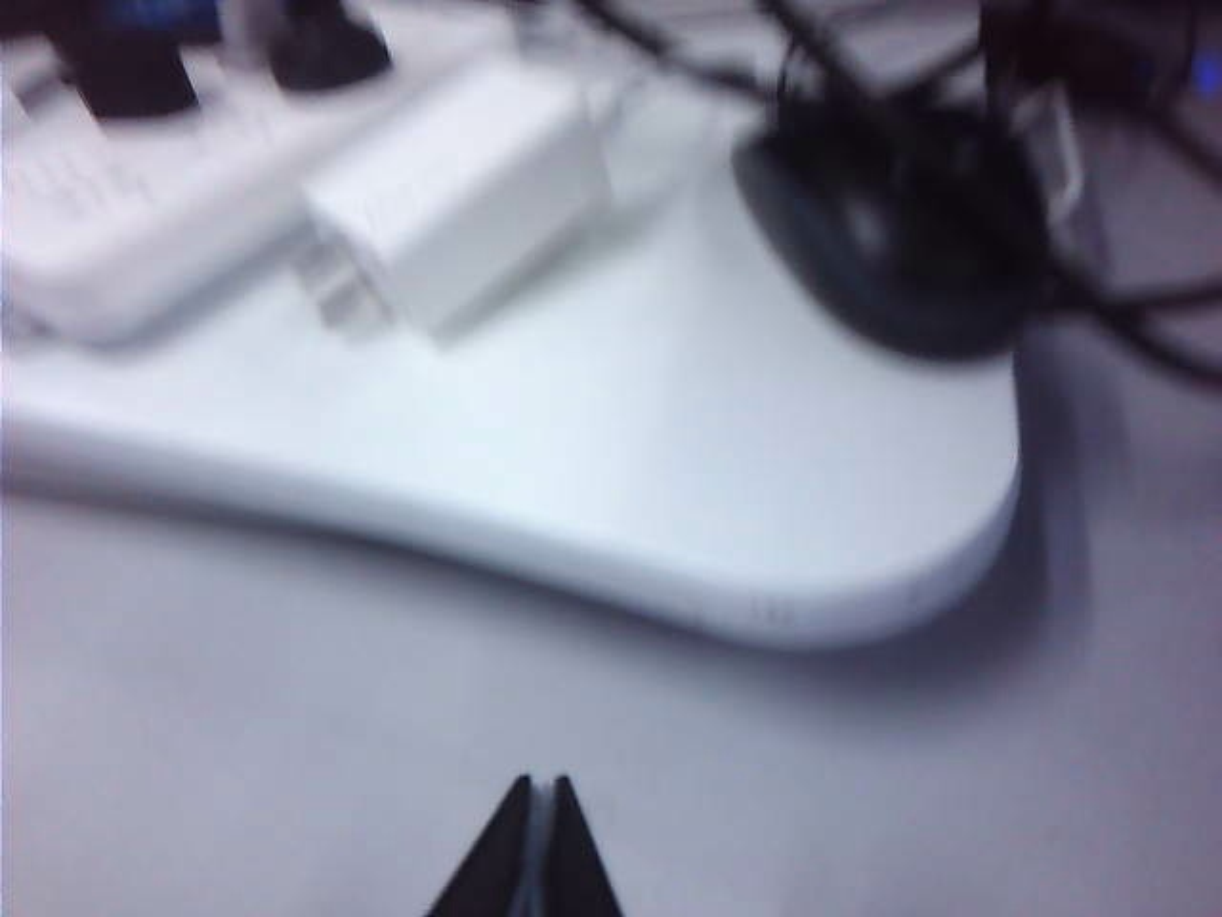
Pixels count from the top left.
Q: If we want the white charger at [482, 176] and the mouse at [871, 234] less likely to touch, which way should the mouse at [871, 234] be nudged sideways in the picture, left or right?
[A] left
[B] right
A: [B]
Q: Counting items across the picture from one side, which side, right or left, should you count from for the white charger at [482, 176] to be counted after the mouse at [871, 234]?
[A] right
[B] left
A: [A]
